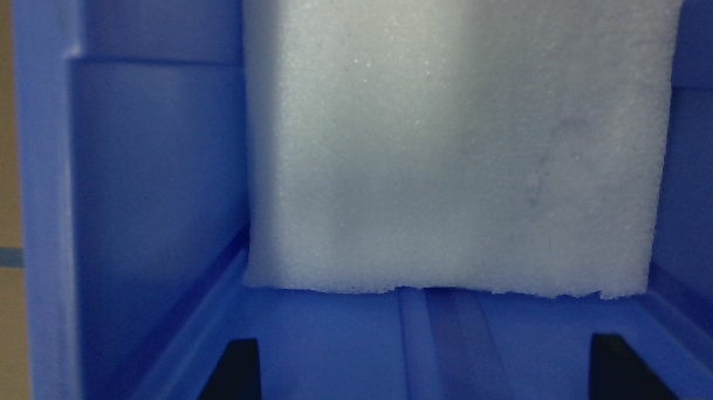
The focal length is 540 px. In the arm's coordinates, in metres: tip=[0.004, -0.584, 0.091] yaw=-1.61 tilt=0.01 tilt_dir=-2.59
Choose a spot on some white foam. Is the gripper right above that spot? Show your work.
White foam: pixel (452, 85)
Going straight down, the gripper lands at: (408, 278)
Offset right in the image ≈ 0.018 m
Offset up in the image ≈ 0.078 m
Image right, in the arm's axes = (cos(yaw), sin(yaw)) = (cos(-1.61), sin(-1.61)) = (-0.039, -0.999)
Image up, in the arm's axes = (-sin(yaw), cos(yaw)) = (0.999, -0.039)
Move = offset right · image right + offset up · image up = 0.018 · (-0.039, -0.999) + 0.078 · (0.999, -0.039) = (0.077, -0.021) m
Target = tip + move = (0.004, -0.584) + (0.077, -0.021) = (0.081, -0.605) m
Length of the move = √(0.077² + (-0.021)²) = 0.080 m
Lined up (within 0.02 m)? 0.080 ≥ 0.02, so no
